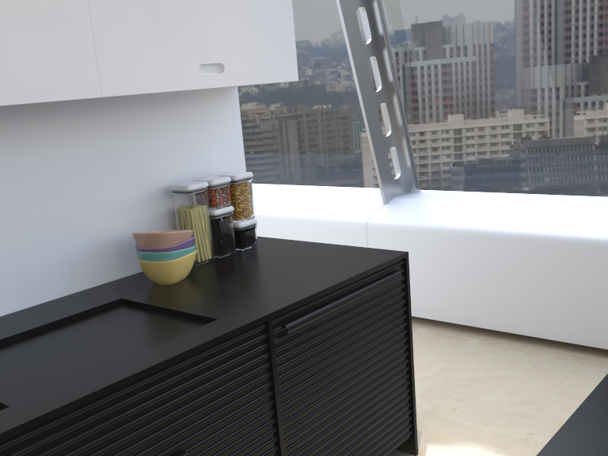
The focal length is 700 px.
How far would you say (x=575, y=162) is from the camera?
395 cm

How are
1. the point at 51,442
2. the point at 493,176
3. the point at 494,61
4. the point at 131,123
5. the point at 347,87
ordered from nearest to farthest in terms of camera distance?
the point at 51,442, the point at 131,123, the point at 494,61, the point at 493,176, the point at 347,87

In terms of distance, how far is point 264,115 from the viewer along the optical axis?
5.24 meters

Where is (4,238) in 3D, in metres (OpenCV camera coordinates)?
(-0.98, 0.04, 2.28)

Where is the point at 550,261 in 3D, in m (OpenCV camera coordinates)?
(1.29, 0.18, 3.69)

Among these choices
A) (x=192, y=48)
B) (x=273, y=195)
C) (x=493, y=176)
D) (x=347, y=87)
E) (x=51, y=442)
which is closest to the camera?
(x=51, y=442)

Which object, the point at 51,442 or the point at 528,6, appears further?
the point at 528,6

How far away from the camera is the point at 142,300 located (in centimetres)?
232

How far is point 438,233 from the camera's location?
4081 millimetres

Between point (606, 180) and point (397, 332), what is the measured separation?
6.28 ft

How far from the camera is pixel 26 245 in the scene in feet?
7.69

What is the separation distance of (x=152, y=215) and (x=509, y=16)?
2.26m

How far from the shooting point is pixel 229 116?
9.93ft

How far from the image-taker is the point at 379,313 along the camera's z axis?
2.56 meters

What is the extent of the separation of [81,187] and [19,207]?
24cm

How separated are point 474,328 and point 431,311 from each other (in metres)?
0.27

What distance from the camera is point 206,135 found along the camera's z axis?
115 inches

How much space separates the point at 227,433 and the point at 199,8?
141 cm

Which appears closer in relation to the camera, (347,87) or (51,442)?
(51,442)

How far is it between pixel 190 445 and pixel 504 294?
2470mm

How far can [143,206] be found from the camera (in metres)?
2.71

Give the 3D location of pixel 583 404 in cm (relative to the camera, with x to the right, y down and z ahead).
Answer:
(55, 35, 137)

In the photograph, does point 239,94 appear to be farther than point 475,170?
Yes
